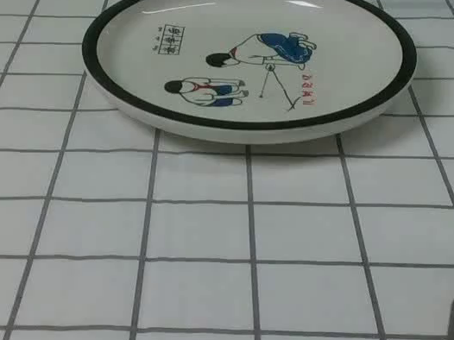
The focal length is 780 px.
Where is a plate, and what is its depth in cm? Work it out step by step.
Position in the image: (238, 59)
Edges: (84, 60), (415, 60)
Span in the image = 415 - 84 = 331 px
True span ≈ 18.3 cm
Distance from the camera = focal length · true span / span in the image = 780 · 18.3 / 331 = 43.1 cm
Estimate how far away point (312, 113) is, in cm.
41.7
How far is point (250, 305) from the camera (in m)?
0.311
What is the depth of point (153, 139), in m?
0.405
